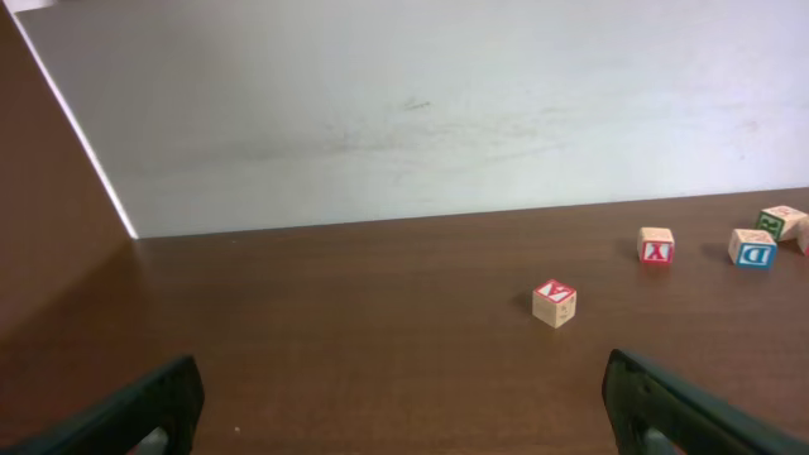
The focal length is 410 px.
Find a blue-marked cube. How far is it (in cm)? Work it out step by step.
Position in the image: (751, 250)
Edge pixels: (751, 266), (754, 230)
Size in the image = √((754 − 751)² + (266 − 230)²) = 36 px
Real size ≈ 4.0 cm
Distance = focal length × real size ÷ size in the image = 410 × 4.0 ÷ 36 = 45.6 cm
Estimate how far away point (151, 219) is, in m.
0.70
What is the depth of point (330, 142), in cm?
61.1
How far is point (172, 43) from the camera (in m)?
0.56
